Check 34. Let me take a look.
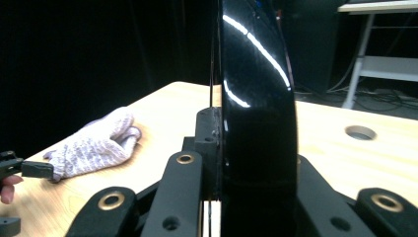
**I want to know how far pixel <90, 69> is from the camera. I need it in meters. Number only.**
1.122

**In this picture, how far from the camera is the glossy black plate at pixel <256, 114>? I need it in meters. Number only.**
0.053

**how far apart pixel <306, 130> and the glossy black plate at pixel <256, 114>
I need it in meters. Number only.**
0.406

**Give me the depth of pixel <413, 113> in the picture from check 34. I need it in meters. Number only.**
1.441

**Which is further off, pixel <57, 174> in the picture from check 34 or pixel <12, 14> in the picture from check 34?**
pixel <12, 14> in the picture from check 34

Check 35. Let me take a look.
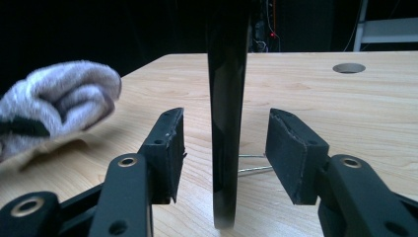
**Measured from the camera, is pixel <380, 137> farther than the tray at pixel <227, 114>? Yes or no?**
yes

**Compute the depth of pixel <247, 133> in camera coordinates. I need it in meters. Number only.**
0.285

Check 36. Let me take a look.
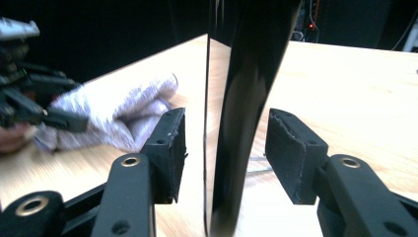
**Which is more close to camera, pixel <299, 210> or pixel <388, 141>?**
pixel <299, 210>

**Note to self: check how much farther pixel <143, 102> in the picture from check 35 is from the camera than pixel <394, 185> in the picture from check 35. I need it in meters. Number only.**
0.256

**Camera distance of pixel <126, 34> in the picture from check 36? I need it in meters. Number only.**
1.146

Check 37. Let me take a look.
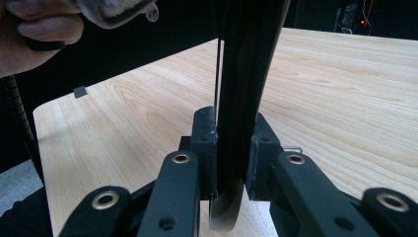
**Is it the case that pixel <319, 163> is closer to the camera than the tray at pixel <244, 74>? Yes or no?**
no

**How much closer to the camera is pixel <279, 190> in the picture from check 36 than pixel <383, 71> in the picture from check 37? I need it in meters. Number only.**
0.117

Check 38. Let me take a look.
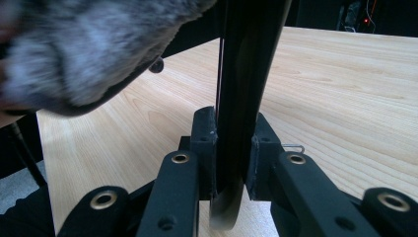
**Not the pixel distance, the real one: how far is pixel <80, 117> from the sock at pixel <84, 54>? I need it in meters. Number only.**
0.277

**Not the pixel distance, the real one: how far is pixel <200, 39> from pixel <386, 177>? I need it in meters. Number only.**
1.275

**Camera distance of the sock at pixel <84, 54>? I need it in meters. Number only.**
0.089

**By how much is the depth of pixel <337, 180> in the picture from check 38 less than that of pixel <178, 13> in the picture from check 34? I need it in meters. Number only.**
1.127

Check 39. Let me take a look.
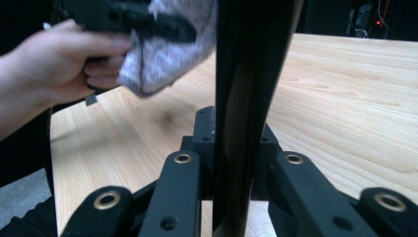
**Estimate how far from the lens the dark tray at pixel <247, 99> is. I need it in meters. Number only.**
0.057

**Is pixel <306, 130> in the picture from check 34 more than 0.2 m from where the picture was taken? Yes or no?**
yes

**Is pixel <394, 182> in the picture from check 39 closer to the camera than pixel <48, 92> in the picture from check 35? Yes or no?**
yes

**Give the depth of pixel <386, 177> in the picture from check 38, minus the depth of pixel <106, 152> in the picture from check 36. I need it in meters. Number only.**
-0.098

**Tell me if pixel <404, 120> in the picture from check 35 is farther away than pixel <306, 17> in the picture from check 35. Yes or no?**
no

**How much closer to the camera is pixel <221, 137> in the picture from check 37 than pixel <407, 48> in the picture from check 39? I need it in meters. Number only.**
0.282

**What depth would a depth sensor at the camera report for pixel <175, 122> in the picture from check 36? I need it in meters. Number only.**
0.091

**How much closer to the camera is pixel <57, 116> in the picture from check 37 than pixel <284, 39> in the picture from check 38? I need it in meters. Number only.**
0.141

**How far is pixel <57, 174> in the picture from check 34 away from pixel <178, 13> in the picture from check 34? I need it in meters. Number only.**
1.198

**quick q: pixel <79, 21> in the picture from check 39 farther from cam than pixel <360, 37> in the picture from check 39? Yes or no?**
no

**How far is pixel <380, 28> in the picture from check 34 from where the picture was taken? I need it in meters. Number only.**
1.363

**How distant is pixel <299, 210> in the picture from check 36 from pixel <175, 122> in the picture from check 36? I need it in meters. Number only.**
0.145

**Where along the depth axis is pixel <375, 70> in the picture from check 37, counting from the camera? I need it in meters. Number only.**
0.319

